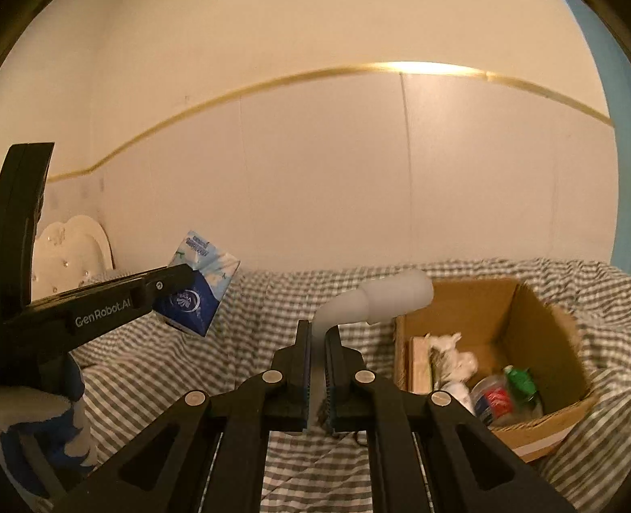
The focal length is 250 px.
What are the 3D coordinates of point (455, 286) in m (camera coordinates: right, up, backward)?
(0.227, -0.048, -0.359)

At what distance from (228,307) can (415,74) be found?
0.659 meters

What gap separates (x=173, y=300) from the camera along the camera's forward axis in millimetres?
163

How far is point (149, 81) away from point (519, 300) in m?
1.175

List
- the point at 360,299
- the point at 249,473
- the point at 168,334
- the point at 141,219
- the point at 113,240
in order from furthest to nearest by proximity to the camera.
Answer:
the point at 113,240, the point at 141,219, the point at 168,334, the point at 360,299, the point at 249,473

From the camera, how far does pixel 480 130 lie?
0.406 metres

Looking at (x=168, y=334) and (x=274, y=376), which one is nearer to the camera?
(x=274, y=376)

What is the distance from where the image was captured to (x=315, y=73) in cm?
46.2

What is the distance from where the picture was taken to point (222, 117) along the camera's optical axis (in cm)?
55.1

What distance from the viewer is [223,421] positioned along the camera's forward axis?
0.208 feet

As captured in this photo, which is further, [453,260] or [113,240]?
[113,240]

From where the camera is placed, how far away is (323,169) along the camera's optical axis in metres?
0.535

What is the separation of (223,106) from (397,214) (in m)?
0.516

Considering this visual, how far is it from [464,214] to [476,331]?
0.253 m

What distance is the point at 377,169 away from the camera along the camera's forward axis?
0.504 meters

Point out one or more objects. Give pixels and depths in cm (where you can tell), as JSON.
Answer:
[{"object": "checked cloth", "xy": [276, 300], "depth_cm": 52.4}, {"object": "cardboard box", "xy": [535, 311]}]

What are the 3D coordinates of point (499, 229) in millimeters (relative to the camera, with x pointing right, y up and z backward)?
(422, 64, -460)

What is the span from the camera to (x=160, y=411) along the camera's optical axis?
0.258 meters
